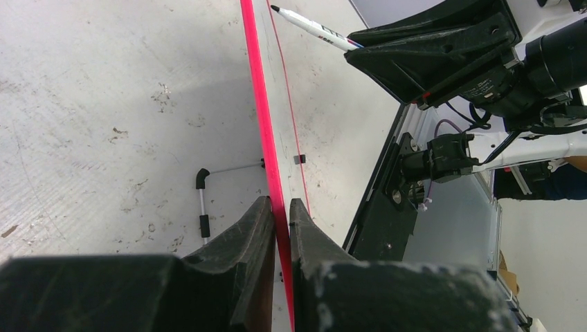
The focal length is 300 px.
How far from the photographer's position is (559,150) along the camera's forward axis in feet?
1.53

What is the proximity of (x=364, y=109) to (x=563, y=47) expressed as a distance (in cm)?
37.9

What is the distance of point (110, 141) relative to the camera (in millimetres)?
311

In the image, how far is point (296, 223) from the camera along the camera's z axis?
0.10 m

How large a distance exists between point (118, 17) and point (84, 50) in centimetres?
6.2

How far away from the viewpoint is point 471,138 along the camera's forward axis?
53.5 cm

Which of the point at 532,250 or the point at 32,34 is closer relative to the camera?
the point at 32,34

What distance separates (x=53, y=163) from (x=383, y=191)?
52.1cm

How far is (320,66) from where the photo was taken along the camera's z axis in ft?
1.84

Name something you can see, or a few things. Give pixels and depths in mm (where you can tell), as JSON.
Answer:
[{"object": "thin wire leg", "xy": [202, 200]}, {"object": "marker", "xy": [314, 28], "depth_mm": 245}]

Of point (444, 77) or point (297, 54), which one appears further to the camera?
point (297, 54)

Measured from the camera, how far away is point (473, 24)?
0.26 m

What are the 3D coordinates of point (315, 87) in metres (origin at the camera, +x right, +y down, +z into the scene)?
(0.044, -0.149, 0.540)

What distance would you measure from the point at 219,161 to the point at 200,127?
0.05 metres

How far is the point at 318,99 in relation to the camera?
0.54m

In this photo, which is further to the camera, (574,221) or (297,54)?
(574,221)

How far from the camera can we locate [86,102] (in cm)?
30.3

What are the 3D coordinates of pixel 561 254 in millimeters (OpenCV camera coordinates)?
(1715, 542, 1884)
